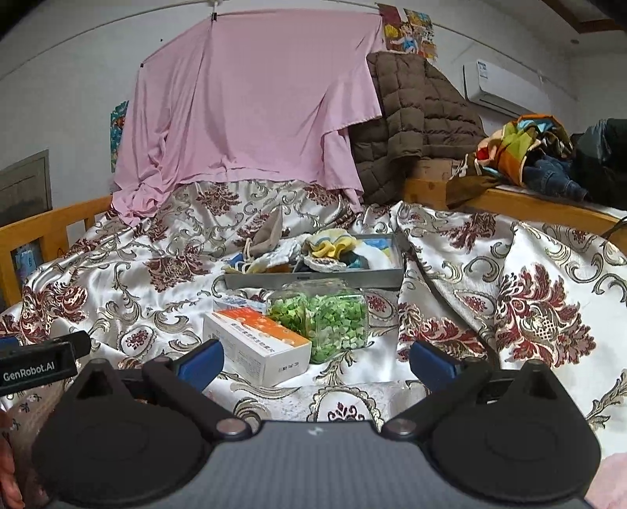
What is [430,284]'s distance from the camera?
0.512 m

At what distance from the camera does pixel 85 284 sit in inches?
14.91

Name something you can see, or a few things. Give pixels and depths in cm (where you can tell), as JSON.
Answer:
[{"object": "pink sheet", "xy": [250, 109], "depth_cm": 117.8}, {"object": "patterned satin bedspread", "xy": [490, 296], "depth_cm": 41.5}, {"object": "grey tray", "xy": [313, 279]}, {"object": "brown jacket", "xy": [415, 112], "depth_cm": 84.5}, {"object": "grey pouch", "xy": [269, 237]}]

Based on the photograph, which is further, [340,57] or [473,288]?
[340,57]

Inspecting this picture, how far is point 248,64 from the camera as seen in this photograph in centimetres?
112.1

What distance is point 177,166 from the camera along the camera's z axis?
114.0 centimetres

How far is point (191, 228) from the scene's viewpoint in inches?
31.62

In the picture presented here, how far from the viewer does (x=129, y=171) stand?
1.115 metres

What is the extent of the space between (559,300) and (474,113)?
1.059 meters

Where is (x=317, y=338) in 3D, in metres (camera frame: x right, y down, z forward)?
(0.001, 0.082, 0.356)

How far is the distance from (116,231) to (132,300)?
1.349ft

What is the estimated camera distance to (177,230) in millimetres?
776

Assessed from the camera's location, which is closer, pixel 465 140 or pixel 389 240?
pixel 389 240

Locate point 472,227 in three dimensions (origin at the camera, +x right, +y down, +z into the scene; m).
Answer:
(0.339, -0.099, 0.565)

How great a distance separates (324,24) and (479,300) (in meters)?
1.549

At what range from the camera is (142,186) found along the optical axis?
1.046m

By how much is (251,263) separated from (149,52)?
141.4 cm

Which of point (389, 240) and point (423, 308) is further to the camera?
point (389, 240)
